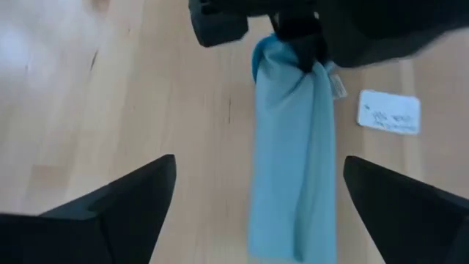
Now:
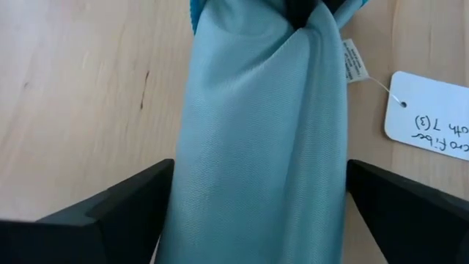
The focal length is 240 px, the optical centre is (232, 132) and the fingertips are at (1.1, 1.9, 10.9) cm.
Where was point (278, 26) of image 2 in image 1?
[296, 73]
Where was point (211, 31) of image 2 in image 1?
[264, 80]
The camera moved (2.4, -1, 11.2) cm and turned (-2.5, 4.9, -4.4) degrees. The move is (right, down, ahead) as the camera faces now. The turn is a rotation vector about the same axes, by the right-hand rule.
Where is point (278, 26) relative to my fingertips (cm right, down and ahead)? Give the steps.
Same point in image 1: (296, 73)
Lens distortion: small
Corrected for the turn = (296, 73) rotated by (2.5, -4.9, 4.4) degrees = (280, 67)
Disparity in y = 67 - 26 = 41 px
Pixels from centre = 67 - 132 = -65 px
Depth = (focal length · move down - pixels from centre · move ahead) / disparity = (240 · (-1) - (-65) · 11.2) / 41 = (-240 - (-728)) / 41 = 488 / 41 = 11.9 cm
Right of the camera = (x - centre x) · depth / focal length = (278 - 232) · 11.9 / 240 = 2.3 cm
Down from the camera = (y - centre y) · depth / focal length = (26 - 132) · 11.9 / 240 = -5.3 cm
From the fingertips = (right, down, depth) - fingertips = (2.3, -5.3, 11.9) - (1.1, 1.9, 10.9) = (1.2, -7.2, 1.0) cm
Between the fingers? no
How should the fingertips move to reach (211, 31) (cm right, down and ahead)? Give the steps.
Same point in image 1: (264, 80)
Lens distortion: small
Corrected for the turn = (264, 80) rotated by (2.5, -4.9, 4.4) degrees = (248, 71)
Disparity in y = 71 - 31 = 40 px
Pixels from centre = 71 - 132 = -61 px
Depth = (focal length · move down - pixels from centre · move ahead) / disparity = (240 · (-1) - (-61) · 11.2) / 40 = (-240 - (-683.2)) / 40 = 443.2 / 40 = 11.1 cm
Right of the camera = (x - centre x) · depth / focal length = (211 - 232) · 11.1 / 240 = -1.0 cm
Down from the camera = (y - centre y) · depth / focal length = (31 - 132) · 11.1 / 240 = -4.7 cm
From the fingertips = (right, down, depth) - fingertips = (-1.0, -4.7, 11.1) - (1.1, 1.9, 10.9) = (-2.1, -6.6, 0.2) cm
Between the fingers? no
